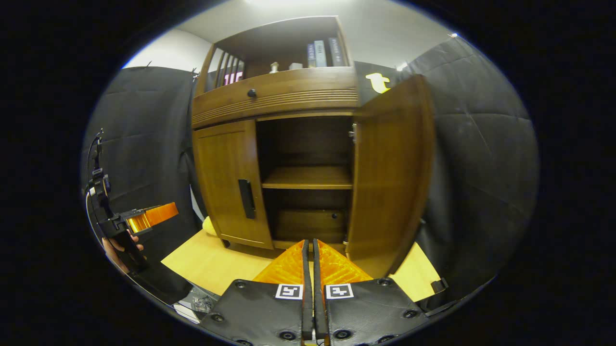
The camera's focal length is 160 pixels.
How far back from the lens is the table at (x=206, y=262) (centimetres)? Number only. 44.3
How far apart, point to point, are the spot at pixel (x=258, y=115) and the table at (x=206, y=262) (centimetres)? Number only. 67.3
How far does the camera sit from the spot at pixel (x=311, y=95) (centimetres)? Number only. 34.4
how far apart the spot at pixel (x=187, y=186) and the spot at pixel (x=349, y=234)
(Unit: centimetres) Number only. 115.4
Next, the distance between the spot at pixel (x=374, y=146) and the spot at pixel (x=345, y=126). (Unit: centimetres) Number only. 47.2
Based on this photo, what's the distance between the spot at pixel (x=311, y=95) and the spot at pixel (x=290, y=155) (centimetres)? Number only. 42.6
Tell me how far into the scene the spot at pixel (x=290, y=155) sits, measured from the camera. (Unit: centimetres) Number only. 74.3
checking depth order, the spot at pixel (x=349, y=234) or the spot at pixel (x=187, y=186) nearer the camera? spot at pixel (x=349, y=234)
